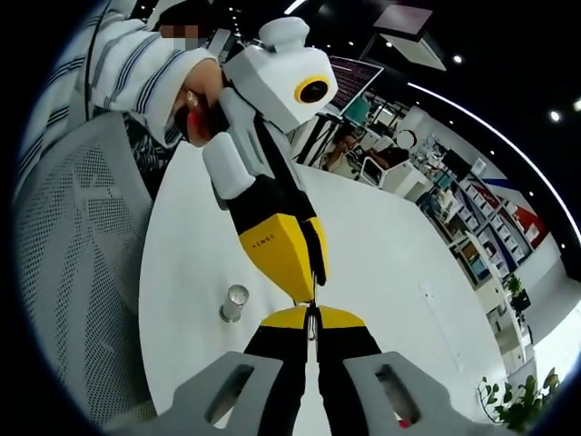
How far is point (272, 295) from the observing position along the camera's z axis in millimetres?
241

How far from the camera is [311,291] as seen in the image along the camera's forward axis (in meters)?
0.10

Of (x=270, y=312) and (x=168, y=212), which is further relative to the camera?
(x=168, y=212)

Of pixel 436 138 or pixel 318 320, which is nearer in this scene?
pixel 318 320

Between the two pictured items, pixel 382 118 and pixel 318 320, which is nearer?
pixel 318 320

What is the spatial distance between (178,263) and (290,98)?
0.22 metres

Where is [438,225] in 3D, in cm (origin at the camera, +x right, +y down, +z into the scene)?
(302.6, 8.1, 355.4)

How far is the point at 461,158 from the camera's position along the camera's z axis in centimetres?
258.0

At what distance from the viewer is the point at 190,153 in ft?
1.20

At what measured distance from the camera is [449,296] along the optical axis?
18.52 inches

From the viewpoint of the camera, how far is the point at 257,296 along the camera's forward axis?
9.07 inches

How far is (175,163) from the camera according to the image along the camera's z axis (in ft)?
1.05

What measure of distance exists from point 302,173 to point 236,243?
0.32 m

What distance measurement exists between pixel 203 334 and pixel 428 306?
1.607 feet

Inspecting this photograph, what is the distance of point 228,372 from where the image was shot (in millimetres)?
45

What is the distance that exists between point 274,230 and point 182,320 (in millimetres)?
175

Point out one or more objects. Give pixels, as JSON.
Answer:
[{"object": "cotter pin", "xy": [312, 314]}]

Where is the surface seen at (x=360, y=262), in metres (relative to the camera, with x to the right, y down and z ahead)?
(0.119, 0.082, 0.377)
